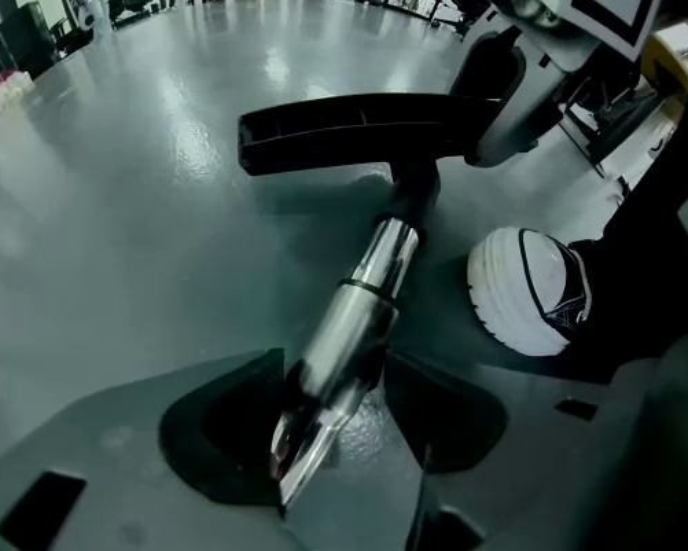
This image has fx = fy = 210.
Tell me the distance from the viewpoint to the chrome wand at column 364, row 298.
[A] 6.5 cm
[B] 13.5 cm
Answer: B
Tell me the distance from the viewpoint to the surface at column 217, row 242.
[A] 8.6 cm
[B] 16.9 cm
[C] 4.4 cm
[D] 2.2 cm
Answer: B
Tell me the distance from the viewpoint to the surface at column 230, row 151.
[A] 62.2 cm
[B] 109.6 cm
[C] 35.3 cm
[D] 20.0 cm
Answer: D
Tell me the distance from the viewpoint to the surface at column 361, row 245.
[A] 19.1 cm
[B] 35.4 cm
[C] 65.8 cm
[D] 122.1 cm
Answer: A
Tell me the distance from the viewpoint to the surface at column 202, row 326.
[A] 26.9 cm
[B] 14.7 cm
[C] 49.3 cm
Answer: B
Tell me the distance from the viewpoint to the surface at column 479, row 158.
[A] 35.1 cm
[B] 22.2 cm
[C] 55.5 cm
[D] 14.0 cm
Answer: D
